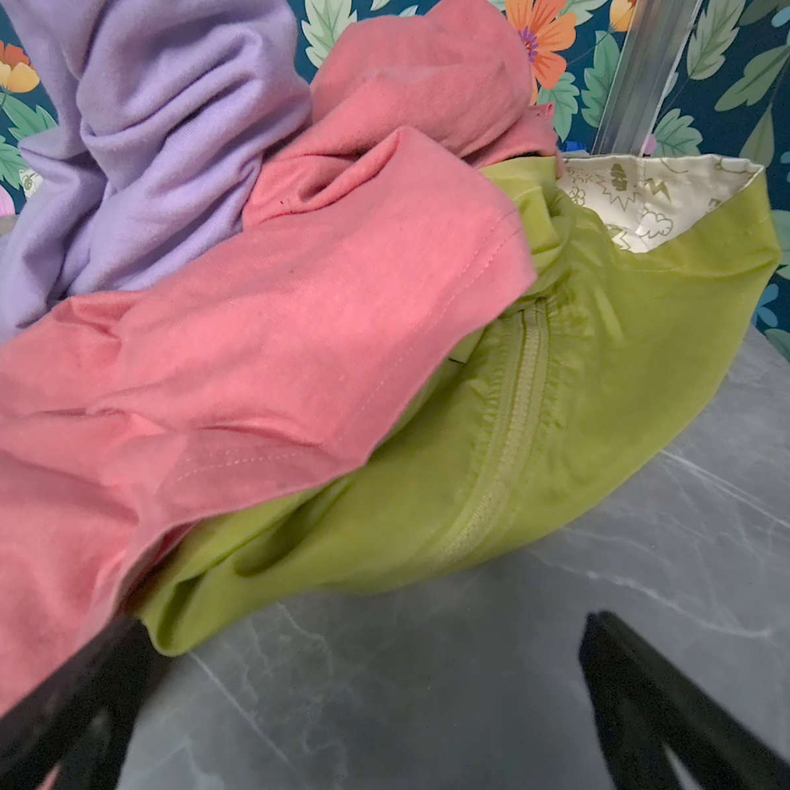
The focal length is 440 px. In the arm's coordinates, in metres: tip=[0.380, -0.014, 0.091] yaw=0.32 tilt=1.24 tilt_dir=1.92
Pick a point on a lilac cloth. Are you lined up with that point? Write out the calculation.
Lilac cloth: pixel (146, 157)
Spot straight below the gripper: (373, 709)
Gap right in the picture ~ -0.076 m
Gap up in the picture ~ 0.142 m
Picture right, in the arm's axes = (cos(yaw), sin(yaw)) = (cos(0.32), sin(0.32)) = (0.949, 0.315)
Picture up, in the arm's axes = (-sin(yaw), cos(yaw)) = (-0.315, 0.949)
Move = gap right * picture right + gap up * picture up = -0.076 * (0.949, 0.315) + 0.142 * (-0.315, 0.949) = (-0.117, 0.111) m
Target = tip + move = (0.380, -0.014) + (-0.117, 0.111) = (0.263, 0.097) m
Length of the move = sqrt((-0.117)**2 + 0.111**2) = 0.161 m
Lined up (within 0.02 m)? 0.161 >= 0.02, so no
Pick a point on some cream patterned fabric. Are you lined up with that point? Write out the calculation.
Cream patterned fabric: pixel (659, 198)
Spot straight below the gripper: (373, 709)
Gap right in the picture ~ 0.190 m
Gap up in the picture ~ 0.244 m
Picture right, in the arm's axes = (cos(yaw), sin(yaw)) = (cos(0.32), sin(0.32)) = (0.949, 0.315)
Picture up, in the arm's axes = (-sin(yaw), cos(yaw)) = (-0.315, 0.949)
Move = gap right * picture right + gap up * picture up = 0.190 * (0.949, 0.315) + 0.244 * (-0.315, 0.949) = (0.103, 0.291) m
Target = tip + move = (0.380, -0.014) + (0.103, 0.291) = (0.483, 0.277) m
Length of the move = sqrt(0.103**2 + 0.291**2) = 0.309 m
Lined up (within 0.02 m)? 0.309 >= 0.02, so no
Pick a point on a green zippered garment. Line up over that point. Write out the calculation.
Green zippered garment: pixel (625, 369)
Spot straight below the gripper: (373, 709)
Gap right in the picture ~ 0.128 m
Gap up in the picture ~ 0.127 m
Picture right, in the arm's axes = (cos(yaw), sin(yaw)) = (cos(0.32), sin(0.32)) = (0.949, 0.315)
Picture up, in the arm's axes = (-sin(yaw), cos(yaw)) = (-0.315, 0.949)
Move = gap right * picture right + gap up * picture up = 0.128 * (0.949, 0.315) + 0.127 * (-0.315, 0.949) = (0.081, 0.161) m
Target = tip + move = (0.380, -0.014) + (0.081, 0.161) = (0.461, 0.147) m
Length of the move = sqrt(0.081**2 + 0.161**2) = 0.180 m
Already lined up (within 0.02 m)? 0.180 >= 0.02, so no
